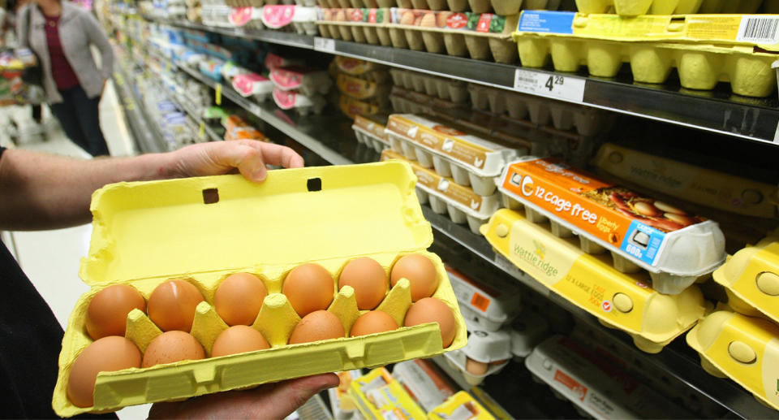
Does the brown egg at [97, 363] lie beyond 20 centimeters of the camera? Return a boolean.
True

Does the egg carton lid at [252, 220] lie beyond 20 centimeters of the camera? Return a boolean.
True

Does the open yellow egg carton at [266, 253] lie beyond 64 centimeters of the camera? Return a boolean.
False

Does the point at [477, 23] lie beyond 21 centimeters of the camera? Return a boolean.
True

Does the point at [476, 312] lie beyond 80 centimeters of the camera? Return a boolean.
False

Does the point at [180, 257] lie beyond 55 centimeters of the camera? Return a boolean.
False

